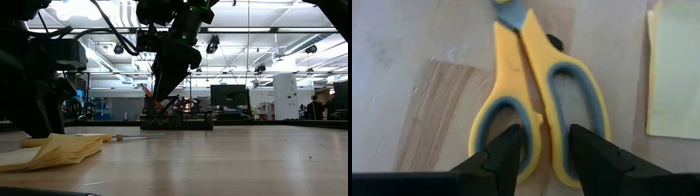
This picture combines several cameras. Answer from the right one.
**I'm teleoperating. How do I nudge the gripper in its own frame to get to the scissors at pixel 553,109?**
right by 0.2 cm, up by 1.8 cm, back by 1.0 cm

